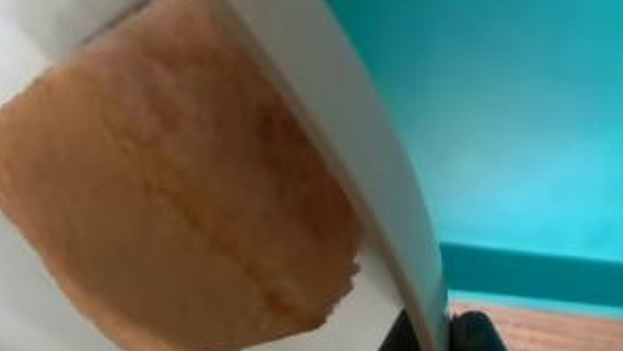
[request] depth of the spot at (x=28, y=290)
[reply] The spot at (x=28, y=290) has a depth from the camera of 16.0 centimetres.
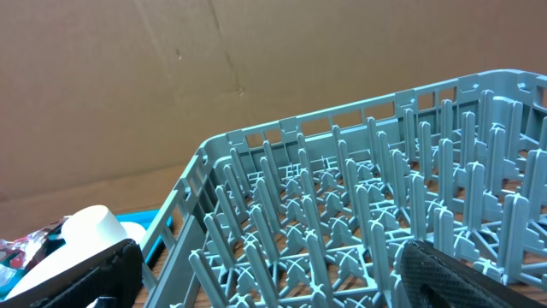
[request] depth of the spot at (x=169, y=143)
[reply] The spot at (x=169, y=143) has a depth from the camera of 67.4 centimetres.
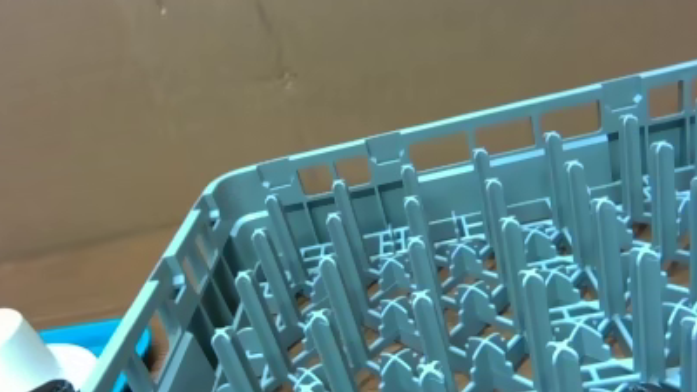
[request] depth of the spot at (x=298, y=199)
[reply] The spot at (x=298, y=199) has a depth from the camera of 48.9 centimetres.
